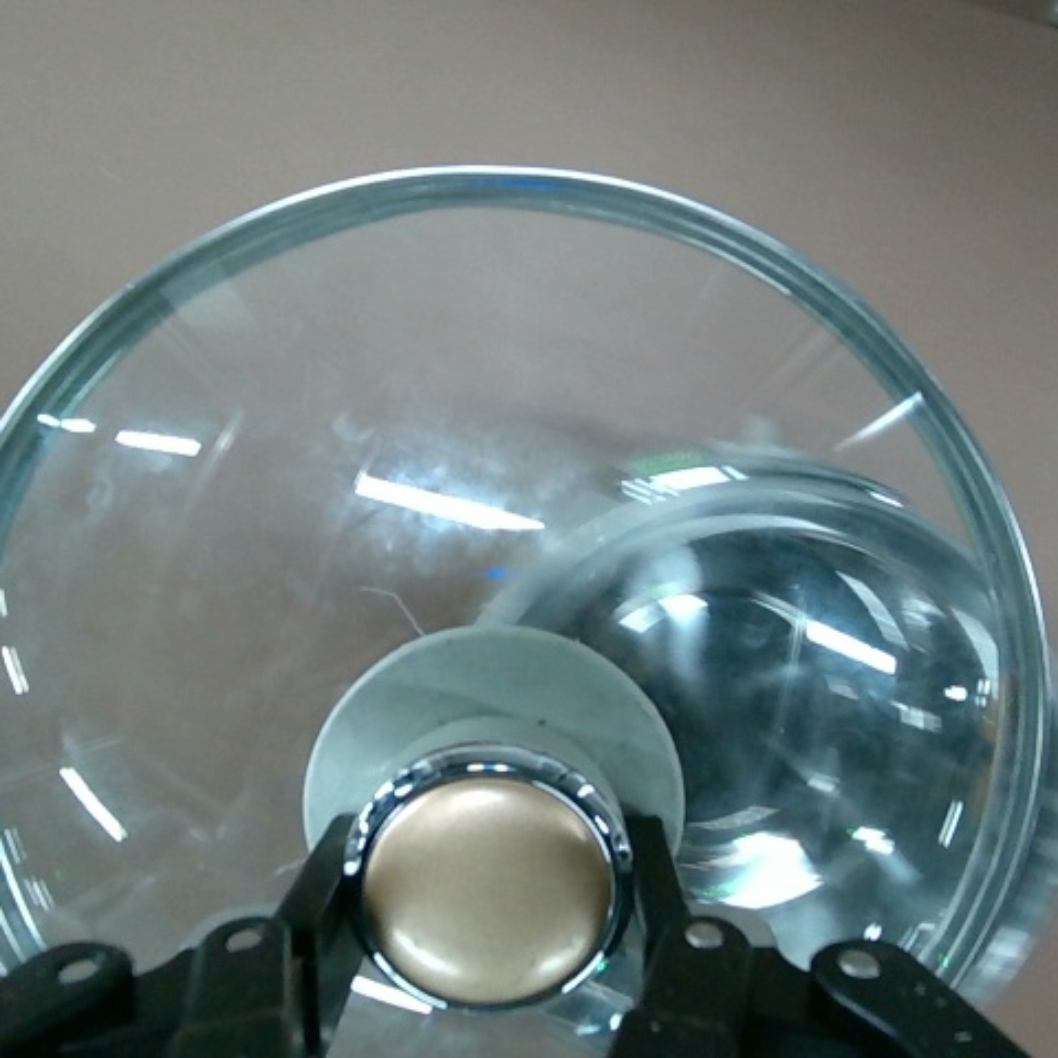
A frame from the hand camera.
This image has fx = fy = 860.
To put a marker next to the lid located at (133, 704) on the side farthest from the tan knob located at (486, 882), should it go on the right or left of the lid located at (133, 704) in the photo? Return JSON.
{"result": "left"}

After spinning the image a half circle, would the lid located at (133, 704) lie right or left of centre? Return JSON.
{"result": "right"}

